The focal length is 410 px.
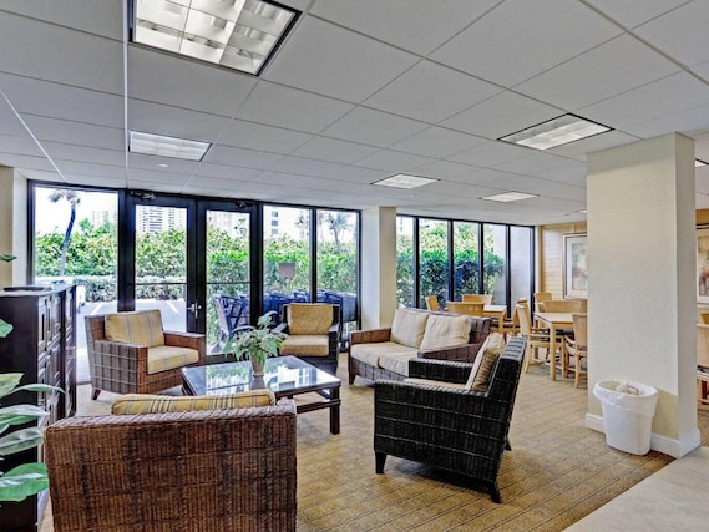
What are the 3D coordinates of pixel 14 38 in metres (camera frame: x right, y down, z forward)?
(-1.45, -0.98, 1.81)

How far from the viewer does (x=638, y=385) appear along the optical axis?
3163 millimetres

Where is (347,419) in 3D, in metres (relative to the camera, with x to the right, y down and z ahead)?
(-0.07, 1.41, 3.81)

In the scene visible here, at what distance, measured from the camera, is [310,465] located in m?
2.93

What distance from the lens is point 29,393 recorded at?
2.31 meters

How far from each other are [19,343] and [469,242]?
7668mm

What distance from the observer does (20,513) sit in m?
2.18

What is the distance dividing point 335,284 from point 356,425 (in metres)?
3.44

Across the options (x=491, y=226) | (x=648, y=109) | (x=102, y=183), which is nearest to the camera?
(x=648, y=109)

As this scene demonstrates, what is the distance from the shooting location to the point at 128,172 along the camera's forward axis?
4.39 metres

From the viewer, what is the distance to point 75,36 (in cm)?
180

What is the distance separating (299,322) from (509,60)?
4225 millimetres

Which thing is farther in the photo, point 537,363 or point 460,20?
point 537,363

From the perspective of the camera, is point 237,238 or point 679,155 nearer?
point 679,155

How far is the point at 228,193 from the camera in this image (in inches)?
218

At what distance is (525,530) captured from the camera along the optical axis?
2.17m

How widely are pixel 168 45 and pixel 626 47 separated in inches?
82.0

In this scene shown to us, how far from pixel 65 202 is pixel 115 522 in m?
4.63

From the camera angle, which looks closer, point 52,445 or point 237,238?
point 52,445

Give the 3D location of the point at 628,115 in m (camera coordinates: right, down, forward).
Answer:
(1.78, -0.98, 2.65)

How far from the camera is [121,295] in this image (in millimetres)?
5323

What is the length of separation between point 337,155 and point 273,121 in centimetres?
91

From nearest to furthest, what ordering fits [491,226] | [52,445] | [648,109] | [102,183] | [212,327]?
[52,445] → [648,109] → [102,183] → [212,327] → [491,226]
